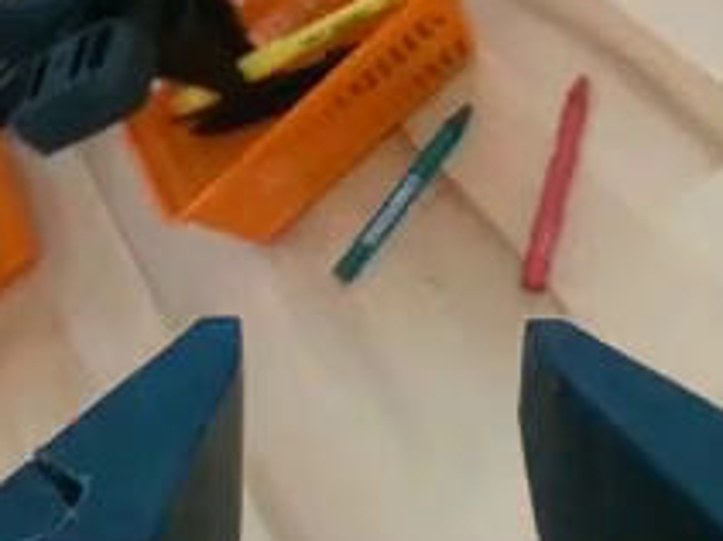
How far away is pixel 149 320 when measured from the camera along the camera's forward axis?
19.81 inches

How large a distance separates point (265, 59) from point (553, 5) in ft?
0.402

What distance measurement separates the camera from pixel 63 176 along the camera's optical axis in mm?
581

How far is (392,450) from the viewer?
0.410m

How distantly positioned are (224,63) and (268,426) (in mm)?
152

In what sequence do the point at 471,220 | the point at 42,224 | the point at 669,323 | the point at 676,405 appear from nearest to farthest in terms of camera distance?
1. the point at 676,405
2. the point at 669,323
3. the point at 471,220
4. the point at 42,224

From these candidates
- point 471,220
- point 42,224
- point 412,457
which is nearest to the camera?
point 412,457

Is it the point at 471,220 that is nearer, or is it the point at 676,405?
the point at 676,405

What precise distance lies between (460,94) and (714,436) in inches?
15.26

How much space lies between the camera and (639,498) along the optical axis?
8.1 cm

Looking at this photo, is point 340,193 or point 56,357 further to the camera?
point 56,357

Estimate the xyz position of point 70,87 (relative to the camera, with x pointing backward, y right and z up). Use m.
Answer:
(-0.373, -0.101, 0.063)

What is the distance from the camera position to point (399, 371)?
1.382ft

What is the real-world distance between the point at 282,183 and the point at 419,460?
4.82 inches

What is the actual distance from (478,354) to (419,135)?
0.102m

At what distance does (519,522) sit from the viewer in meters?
0.375

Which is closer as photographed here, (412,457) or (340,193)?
(412,457)

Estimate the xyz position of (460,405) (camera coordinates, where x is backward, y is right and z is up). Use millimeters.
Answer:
(-403, 34, -47)

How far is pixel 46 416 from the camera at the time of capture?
51.4 cm

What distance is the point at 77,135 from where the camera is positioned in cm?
38.8

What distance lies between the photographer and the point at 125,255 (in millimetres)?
530

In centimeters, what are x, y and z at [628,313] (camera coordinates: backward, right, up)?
(-38.3, 8.9, -1.4)

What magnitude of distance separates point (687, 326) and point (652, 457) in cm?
30.4
